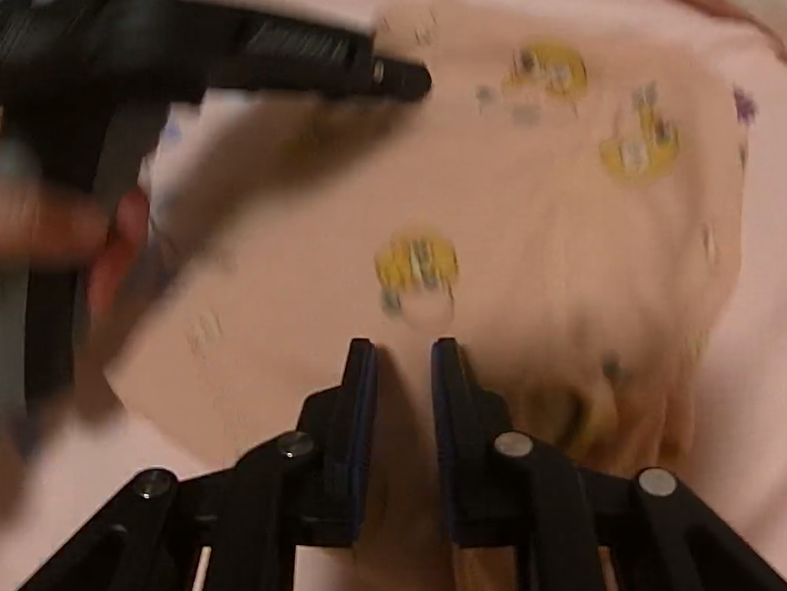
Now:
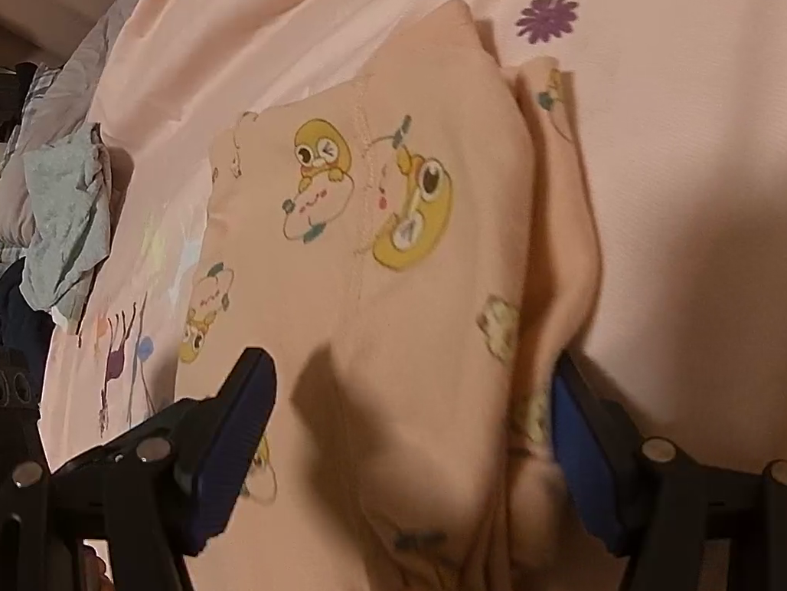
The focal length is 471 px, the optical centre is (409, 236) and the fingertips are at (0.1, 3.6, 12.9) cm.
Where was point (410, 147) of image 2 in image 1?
[655, 108]
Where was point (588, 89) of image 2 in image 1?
[751, 169]
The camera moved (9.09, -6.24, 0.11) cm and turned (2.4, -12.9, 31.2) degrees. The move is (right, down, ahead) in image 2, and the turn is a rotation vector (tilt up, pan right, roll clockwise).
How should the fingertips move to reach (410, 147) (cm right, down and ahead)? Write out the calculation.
Same point in image 1: (655, 108)
Lens distortion: too large to triangulate
Depth ≈ 13.6 cm
Right of the camera = (x - centre x) × depth / focal length = (410 - 409) × 13.6 / 471 = 0.0 cm
Down from the camera = (y - centre y) × depth / focal length = (147 - 236) × 13.6 / 471 = -2.6 cm
From the fingertips = (right, down, depth) - fingertips = (0.0, -2.6, 13.6) - (0.1, 3.6, 12.9) = (-0.1, -6.2, 0.7) cm
Between the fingers? no
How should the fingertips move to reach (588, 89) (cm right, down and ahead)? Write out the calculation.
Same point in image 1: (751, 169)
Lens distortion: too large to triangulate
Depth ≈ 12.7 cm
Right of the camera ≈ 5.3 cm
Down from the camera ≈ -4.3 cm
From the fingertips = (right, down, depth) - fingertips = (5.3, -4.3, 12.7) - (0.1, 3.6, 12.9) = (5.2, -7.9, -0.2) cm
Between the fingers? no
